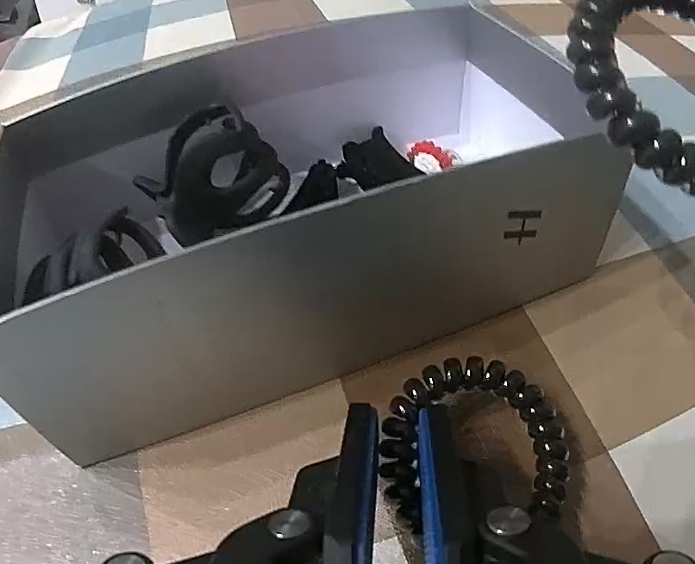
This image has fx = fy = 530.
Query: If you measured from the camera, would the surface at (647, 364) or the open grey box at (310, 297) be closer? Return JSON.
Result: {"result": "open grey box at (310, 297)"}
Query: Depth estimate for the surface at (203, 164), please. (Unit: mm) Return JSON.
Result: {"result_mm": 164}
Query: Looking at this photo, what's the depth of the surface at (629, 167), in mm? Return JSON.
Result: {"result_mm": 138}
Query: What's the camera's distance to the surface at (644, 54), in mm? Return JSON.
Result: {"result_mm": 301}
Query: how far the surface at (326, 328) from the open grey box at (310, 297)
(Unit: mm) Return JSON.
Result: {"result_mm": 14}
